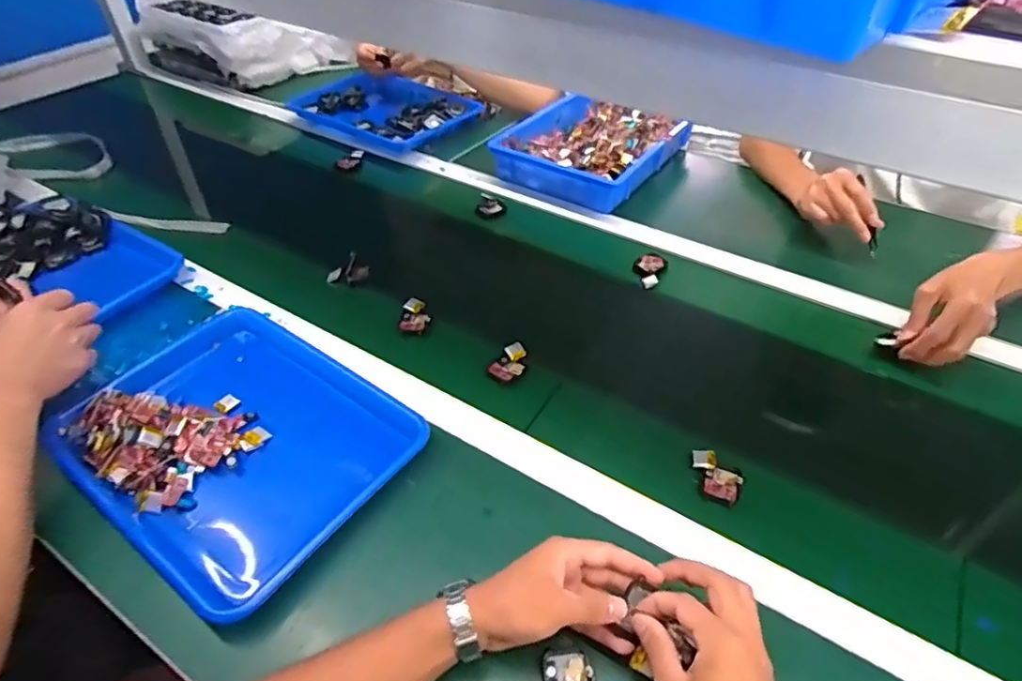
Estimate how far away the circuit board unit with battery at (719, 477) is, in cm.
58.1
